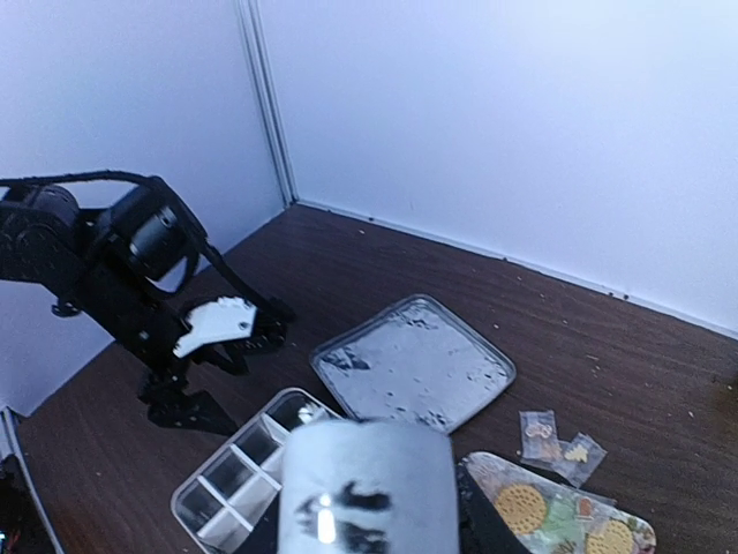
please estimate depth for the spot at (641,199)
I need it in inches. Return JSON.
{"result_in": 16.9}
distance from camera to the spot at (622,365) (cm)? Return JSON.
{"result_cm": 40.8}
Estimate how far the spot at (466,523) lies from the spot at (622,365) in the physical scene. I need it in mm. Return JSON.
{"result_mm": 453}
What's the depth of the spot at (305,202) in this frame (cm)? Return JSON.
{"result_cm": 82.2}
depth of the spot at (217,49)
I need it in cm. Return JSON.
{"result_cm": 59.7}
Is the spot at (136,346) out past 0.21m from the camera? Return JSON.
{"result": true}
